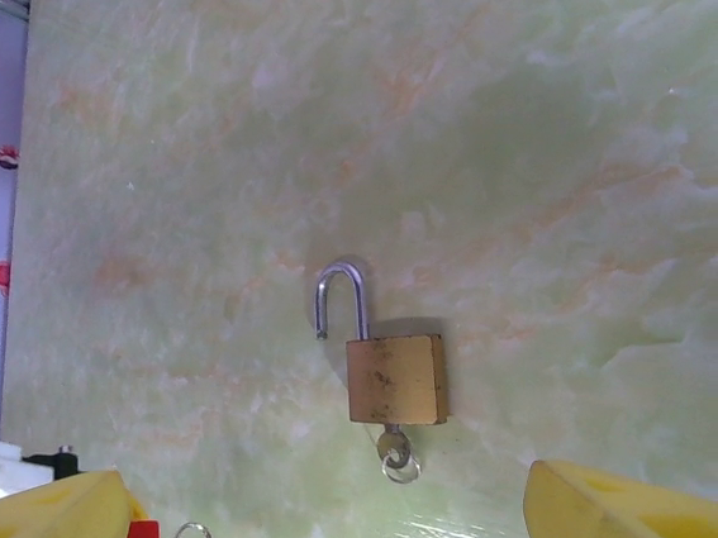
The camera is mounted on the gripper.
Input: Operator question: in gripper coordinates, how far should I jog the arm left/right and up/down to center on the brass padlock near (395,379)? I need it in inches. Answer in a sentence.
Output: Move 1.3 inches to the right and 2.1 inches down.
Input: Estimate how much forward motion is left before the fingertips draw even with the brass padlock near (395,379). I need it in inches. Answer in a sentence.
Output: I'd say 4.6 inches.
